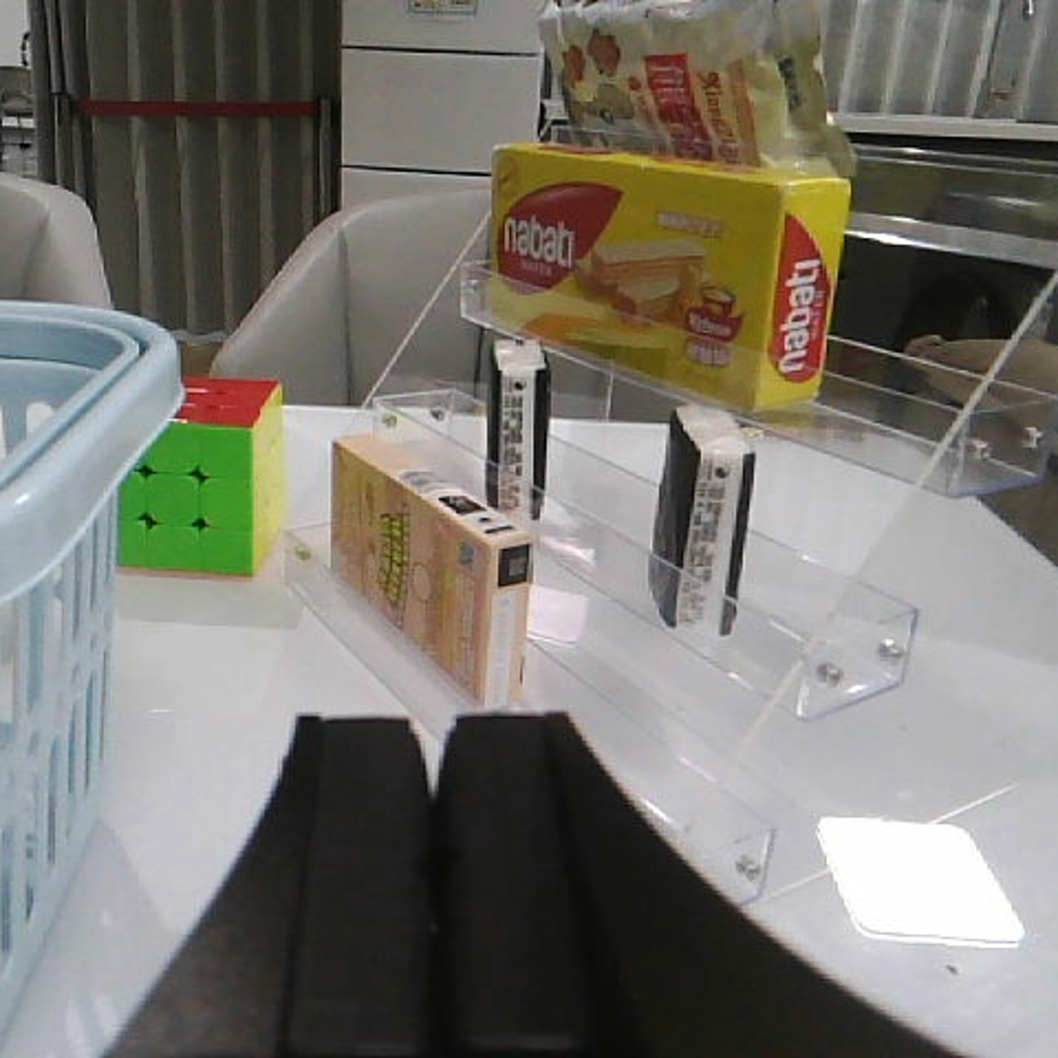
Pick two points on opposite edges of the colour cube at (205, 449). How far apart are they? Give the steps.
Real span ≈ 11.6 cm
Edges: (200, 571), (208, 377)
Span in pixels = √((208 − 200)² + (571 − 377)²) = 194 px
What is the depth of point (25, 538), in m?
0.223
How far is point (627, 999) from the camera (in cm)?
7.2
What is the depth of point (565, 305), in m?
0.532
